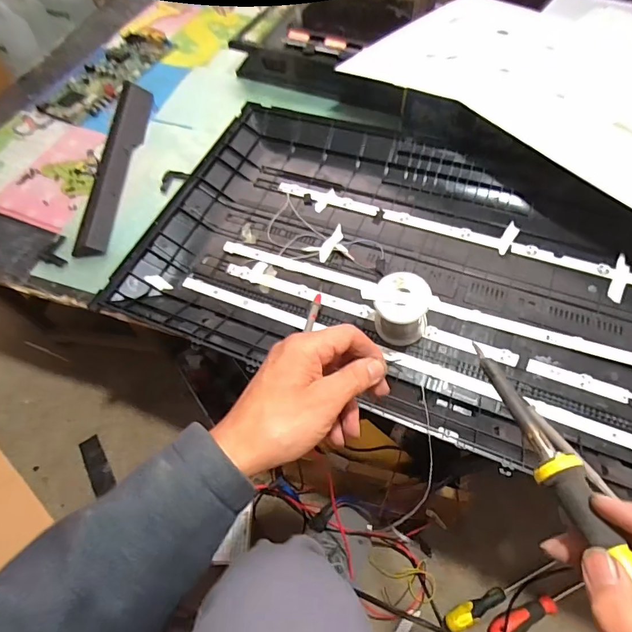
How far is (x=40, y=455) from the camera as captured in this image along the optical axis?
75.6 cm

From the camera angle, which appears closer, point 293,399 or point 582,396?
point 293,399

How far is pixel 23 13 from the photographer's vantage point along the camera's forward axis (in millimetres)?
1166

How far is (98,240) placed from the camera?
1.999 feet

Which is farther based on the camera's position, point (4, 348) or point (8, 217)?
point (4, 348)

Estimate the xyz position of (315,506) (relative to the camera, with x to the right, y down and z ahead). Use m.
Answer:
(-0.001, 0.313, 0.700)

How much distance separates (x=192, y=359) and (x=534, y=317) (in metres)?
0.574

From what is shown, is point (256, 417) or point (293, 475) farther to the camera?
point (293, 475)

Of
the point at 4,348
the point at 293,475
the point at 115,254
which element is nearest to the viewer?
the point at 115,254

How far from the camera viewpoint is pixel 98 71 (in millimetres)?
813

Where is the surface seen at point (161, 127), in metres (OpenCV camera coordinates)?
(-0.268, -0.327, 0.739)

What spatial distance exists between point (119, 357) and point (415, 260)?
60.4 centimetres

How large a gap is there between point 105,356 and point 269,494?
0.428 metres

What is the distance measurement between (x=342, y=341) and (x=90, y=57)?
2.839ft

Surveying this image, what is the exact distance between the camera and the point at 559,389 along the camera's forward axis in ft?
1.534

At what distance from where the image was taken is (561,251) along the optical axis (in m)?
0.548

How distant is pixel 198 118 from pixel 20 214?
32.9 centimetres

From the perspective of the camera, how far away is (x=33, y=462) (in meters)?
0.746

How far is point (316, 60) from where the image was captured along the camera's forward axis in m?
0.741

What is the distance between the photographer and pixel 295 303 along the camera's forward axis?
0.547 metres

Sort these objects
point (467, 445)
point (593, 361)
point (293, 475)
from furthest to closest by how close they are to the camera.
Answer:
point (293, 475) → point (593, 361) → point (467, 445)

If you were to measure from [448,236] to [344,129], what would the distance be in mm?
240

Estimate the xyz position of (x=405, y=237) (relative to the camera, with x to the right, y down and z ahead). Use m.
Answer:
(0.122, -0.108, 0.586)
